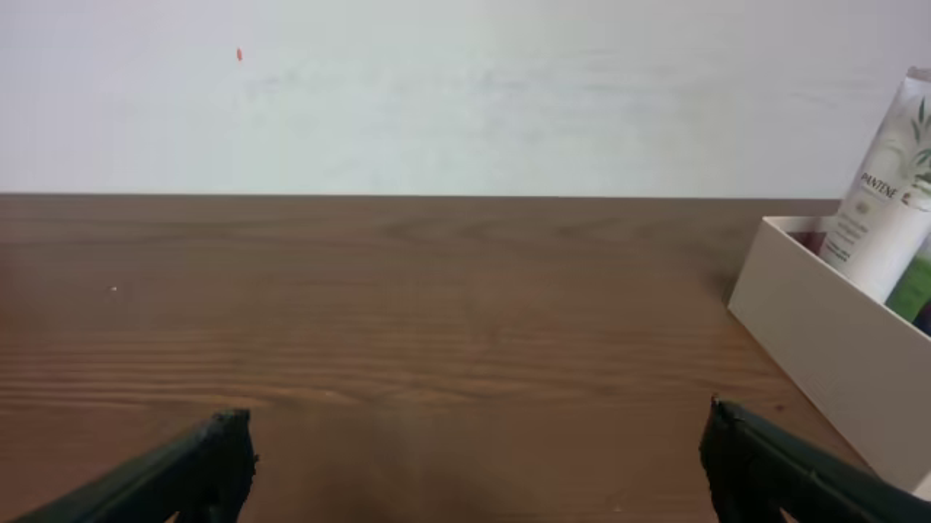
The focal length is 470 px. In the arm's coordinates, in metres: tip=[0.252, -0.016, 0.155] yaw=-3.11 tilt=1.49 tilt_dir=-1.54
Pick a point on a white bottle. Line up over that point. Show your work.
White bottle: at (880, 227)
Spot straight below the gripper: below the picture
Offset right in the picture ≈ 0.268 m
Offset up in the picture ≈ 0.207 m
Picture right, in the arm's axes = (cos(yaw), sin(yaw)) = (cos(-3.11), sin(-3.11)) = (-1.000, -0.032)
Picture up, in the arm's axes = (-sin(yaw), cos(yaw)) = (0.032, -1.000)
Move = offset right × picture right + offset up × picture up = 0.268 × (-1.000, -0.032) + 0.207 × (0.032, -1.000) = (-0.261, -0.216) m
Target = tip + move = (0.252, -0.016) + (-0.261, -0.216) = (-0.009, -0.232) m
Distance to move = √((-0.261)² + (-0.216)²) = 0.339 m
Lined up already (within 0.02 m)? 0.339 ≥ 0.02, so no
